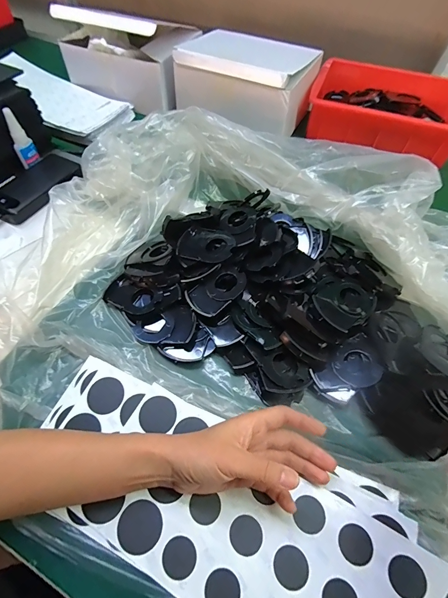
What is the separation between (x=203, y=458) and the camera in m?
0.273

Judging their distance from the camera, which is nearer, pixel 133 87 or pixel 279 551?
pixel 279 551

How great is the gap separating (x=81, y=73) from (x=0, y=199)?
1.297 ft

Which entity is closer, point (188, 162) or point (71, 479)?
point (71, 479)

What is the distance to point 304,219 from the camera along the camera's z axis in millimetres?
502

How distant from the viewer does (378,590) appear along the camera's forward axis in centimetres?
27.4

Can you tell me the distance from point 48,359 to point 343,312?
0.359m

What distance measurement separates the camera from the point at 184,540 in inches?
11.43

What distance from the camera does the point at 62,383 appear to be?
14.30 inches

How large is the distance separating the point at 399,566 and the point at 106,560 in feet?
0.828

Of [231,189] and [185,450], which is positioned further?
[231,189]

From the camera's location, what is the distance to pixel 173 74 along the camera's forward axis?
24.39 inches

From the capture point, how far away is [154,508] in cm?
30.2

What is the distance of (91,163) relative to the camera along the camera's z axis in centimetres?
44.8

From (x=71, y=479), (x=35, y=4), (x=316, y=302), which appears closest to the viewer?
(x=71, y=479)

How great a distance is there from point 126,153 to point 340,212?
330 millimetres

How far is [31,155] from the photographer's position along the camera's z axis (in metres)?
0.543

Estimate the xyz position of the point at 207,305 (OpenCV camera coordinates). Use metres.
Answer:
(-0.023, 0.008, 0.415)

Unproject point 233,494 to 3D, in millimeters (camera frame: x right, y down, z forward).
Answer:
(9, 189, 313)

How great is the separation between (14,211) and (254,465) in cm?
49.7

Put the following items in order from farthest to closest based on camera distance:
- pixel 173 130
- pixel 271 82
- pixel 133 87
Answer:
pixel 133 87, pixel 271 82, pixel 173 130

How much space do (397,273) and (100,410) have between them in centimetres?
40.6

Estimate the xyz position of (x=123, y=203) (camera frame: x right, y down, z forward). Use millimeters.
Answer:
(-160, -153, 496)
